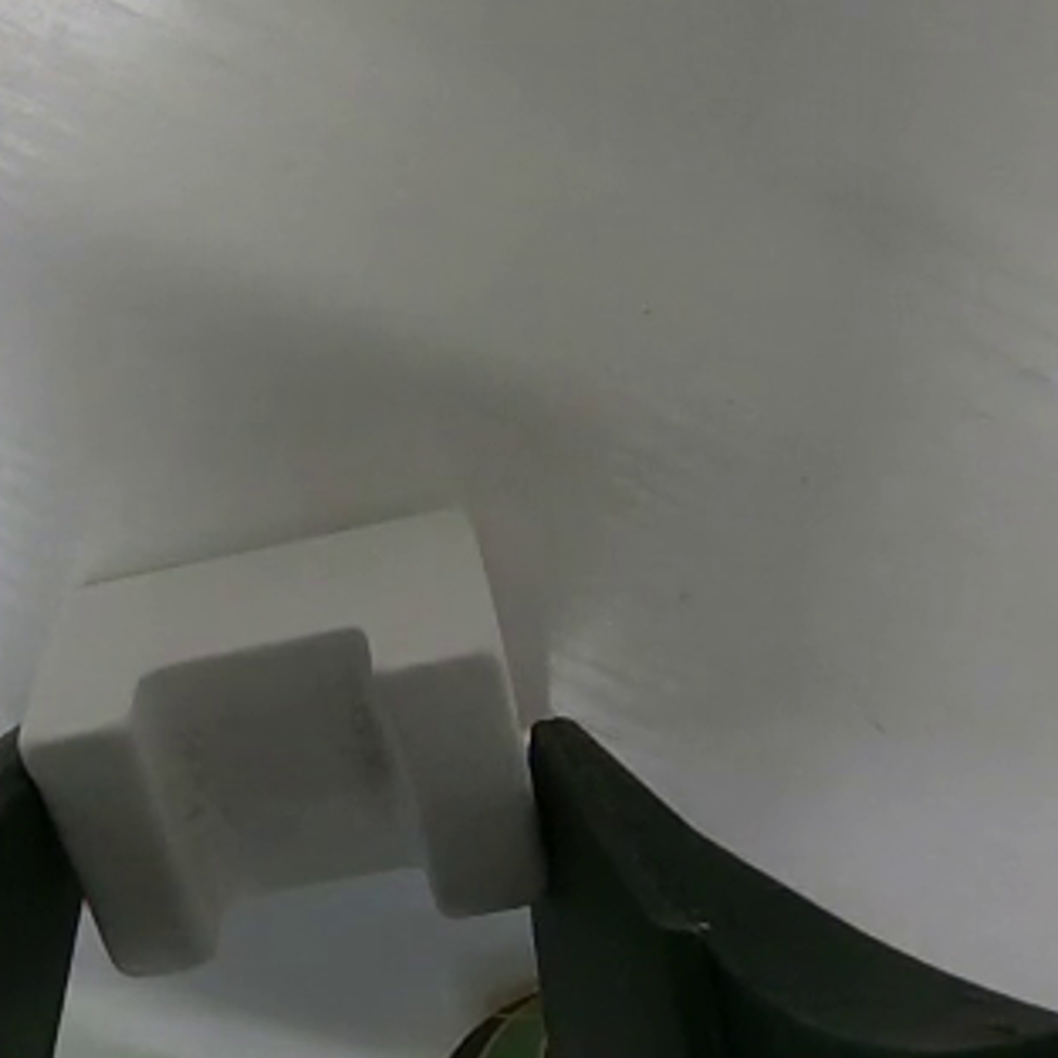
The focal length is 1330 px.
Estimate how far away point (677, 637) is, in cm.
15.0
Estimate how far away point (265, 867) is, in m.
0.14
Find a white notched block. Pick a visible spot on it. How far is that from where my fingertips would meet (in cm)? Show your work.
Where the fingertips would meet: at (305, 745), depth ≈ 14.9 cm
White notched block: at (285, 718), depth ≈ 13.0 cm
Forward = object depth - fingertip depth = 13.0 - 14.9 = -1.9 cm
Right of the fingertips ≈ -0.1 cm
Down from the fingertips ≈ -0.5 cm
Straight-line distance = √(forward² + right² + down²) = √((-1.9)² + (-0.1)² + (-0.5)²) = 2.0 cm
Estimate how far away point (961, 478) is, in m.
0.14
